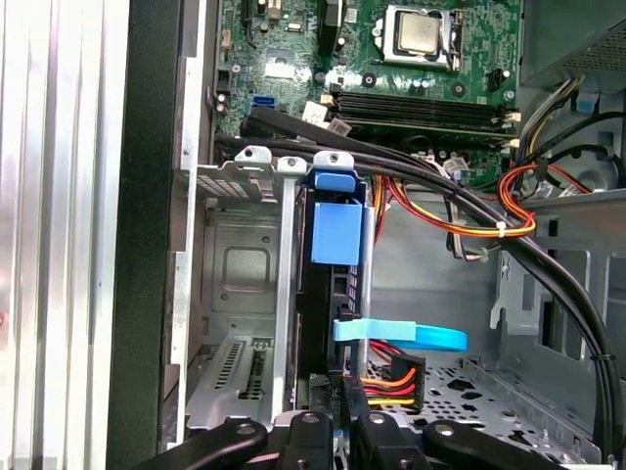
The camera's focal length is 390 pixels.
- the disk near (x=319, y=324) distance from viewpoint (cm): 16.9
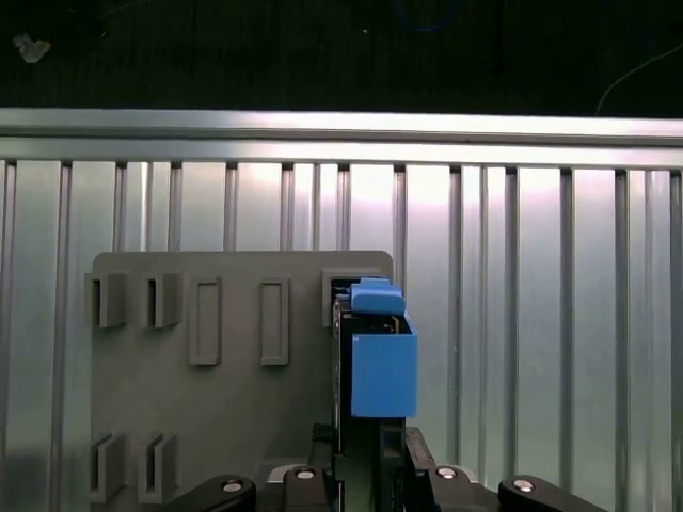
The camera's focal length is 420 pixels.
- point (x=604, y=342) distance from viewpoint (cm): 29.2
